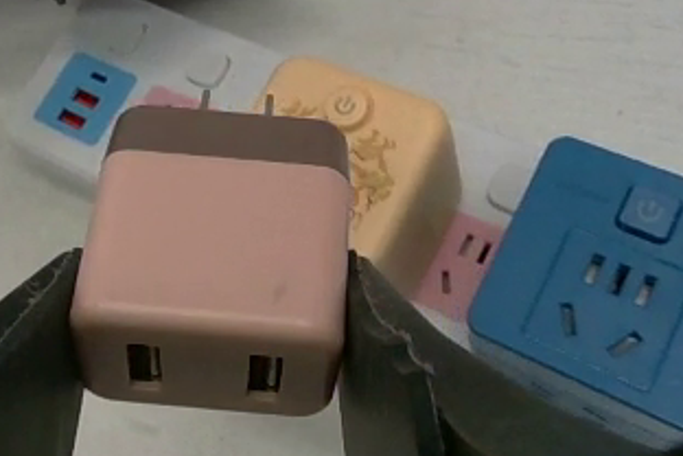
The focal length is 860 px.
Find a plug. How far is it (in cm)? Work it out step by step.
Position in the image: (206, 268)
Edges: (199, 406), (226, 113)
Size in pixels = sqrt((226 - 199)^2 + (406 - 113)^2) = 294 px
Physical size: about 4.6 cm
Distance = focal length * physical size / size in pixels = 860 * 4.6 / 294 = 13.5 cm
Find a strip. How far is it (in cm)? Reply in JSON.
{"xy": [75, 104], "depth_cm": 34.8}
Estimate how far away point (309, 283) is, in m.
0.125
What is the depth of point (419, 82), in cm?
34.3
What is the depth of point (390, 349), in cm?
10.1
